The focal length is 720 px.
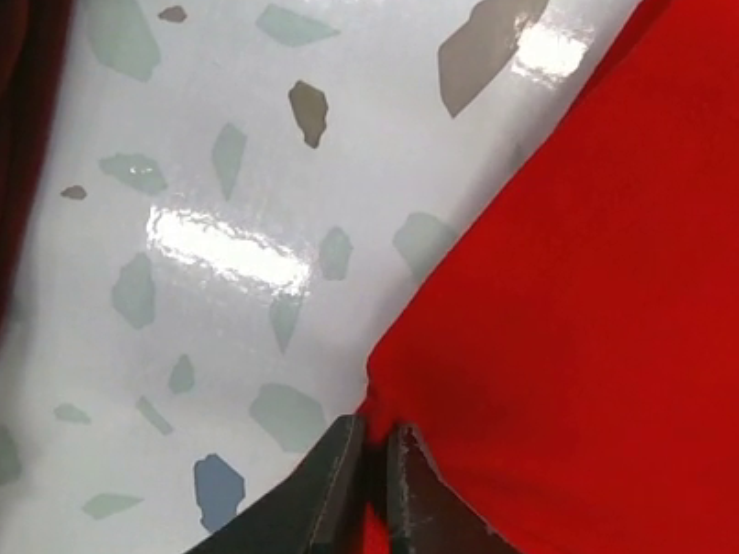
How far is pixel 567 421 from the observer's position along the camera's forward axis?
0.515 ft

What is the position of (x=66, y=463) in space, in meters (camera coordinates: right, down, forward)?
(-0.072, 0.044, 0.172)

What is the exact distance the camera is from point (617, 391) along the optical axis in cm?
15.4

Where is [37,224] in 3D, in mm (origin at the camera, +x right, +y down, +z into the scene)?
(-70, -11, 155)

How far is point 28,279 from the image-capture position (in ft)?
0.522

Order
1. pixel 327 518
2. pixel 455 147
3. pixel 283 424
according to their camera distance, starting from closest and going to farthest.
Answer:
pixel 327 518, pixel 455 147, pixel 283 424

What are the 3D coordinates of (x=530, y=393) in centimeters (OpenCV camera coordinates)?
(3.6, 2.6, 15.6)

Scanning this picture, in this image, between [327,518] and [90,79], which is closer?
[327,518]

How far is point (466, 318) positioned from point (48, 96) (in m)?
0.094

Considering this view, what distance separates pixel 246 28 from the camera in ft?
0.460

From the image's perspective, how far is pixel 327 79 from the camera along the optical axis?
141 mm

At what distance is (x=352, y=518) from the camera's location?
0.092 metres

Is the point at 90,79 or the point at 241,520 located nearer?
the point at 241,520

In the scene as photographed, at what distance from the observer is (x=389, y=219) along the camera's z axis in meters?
0.148

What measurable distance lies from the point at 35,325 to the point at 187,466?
0.047 m

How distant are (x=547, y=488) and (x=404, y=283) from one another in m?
0.059

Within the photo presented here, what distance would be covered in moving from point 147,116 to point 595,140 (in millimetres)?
89

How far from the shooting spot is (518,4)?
0.440ft

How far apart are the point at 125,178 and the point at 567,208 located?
0.297ft

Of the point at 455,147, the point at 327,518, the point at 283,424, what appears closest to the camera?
the point at 327,518

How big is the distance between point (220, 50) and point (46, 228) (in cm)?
5.3

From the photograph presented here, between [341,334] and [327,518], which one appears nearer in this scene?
[327,518]

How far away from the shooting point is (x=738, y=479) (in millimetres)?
157
